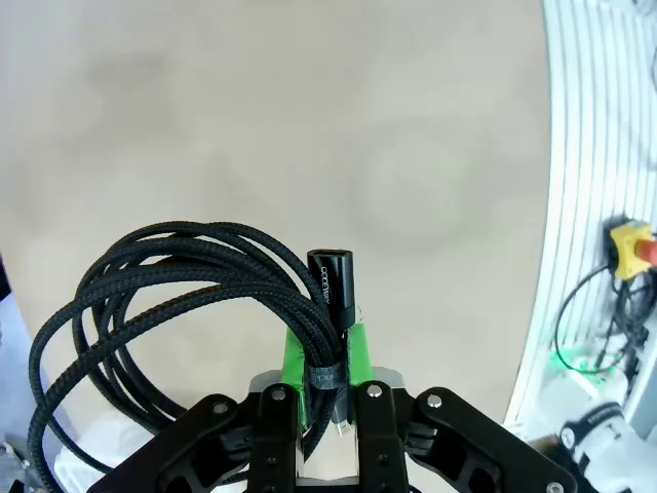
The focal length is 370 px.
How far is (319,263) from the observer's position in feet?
0.45

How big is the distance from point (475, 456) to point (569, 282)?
570 millimetres

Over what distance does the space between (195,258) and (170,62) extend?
0.24m

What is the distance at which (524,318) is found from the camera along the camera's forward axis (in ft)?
1.20

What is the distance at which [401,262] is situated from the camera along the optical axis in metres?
0.34

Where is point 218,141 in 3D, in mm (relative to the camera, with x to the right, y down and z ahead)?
(-91, -94, 292)

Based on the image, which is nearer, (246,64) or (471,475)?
(471,475)

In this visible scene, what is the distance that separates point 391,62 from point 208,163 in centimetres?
17.5

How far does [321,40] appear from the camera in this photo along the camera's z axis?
267 millimetres

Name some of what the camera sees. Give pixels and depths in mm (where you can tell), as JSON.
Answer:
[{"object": "slim black connector", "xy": [337, 285], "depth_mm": 136}, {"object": "coiled black cable", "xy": [176, 298]}]

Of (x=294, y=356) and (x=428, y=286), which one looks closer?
(x=294, y=356)

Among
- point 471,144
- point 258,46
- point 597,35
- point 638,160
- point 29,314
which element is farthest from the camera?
point 638,160

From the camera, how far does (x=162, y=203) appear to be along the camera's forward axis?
30.9 centimetres

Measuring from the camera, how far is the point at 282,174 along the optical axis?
304 millimetres

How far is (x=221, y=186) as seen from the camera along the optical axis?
30.6 cm

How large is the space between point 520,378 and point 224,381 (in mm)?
520

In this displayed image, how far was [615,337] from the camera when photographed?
54.8cm

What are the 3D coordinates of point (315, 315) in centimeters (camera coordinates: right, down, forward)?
(-0.4, 2.2, 12.9)
